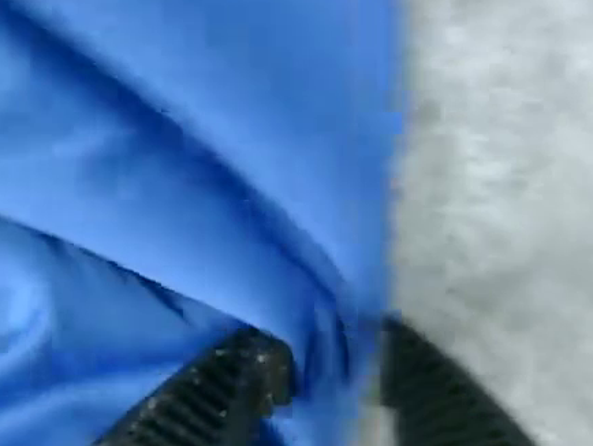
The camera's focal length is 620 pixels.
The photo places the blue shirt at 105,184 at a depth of thirteen centimetres.
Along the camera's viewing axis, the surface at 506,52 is twelve centimetres out.
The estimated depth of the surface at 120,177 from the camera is thirteen centimetres.
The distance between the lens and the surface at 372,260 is thirteen centimetres.
